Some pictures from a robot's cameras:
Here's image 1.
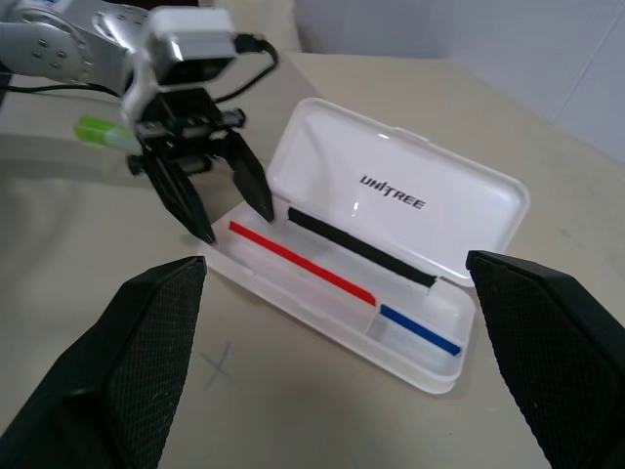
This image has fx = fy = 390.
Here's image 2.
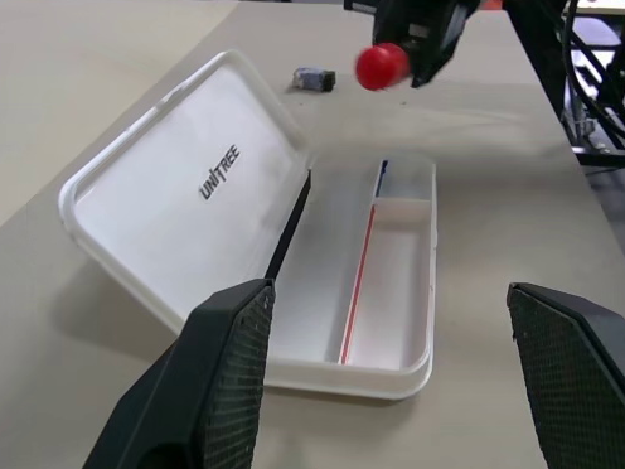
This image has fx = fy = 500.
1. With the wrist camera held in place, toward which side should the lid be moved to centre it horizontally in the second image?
Right.
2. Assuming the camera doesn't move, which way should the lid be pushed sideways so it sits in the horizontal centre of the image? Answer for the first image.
Left.
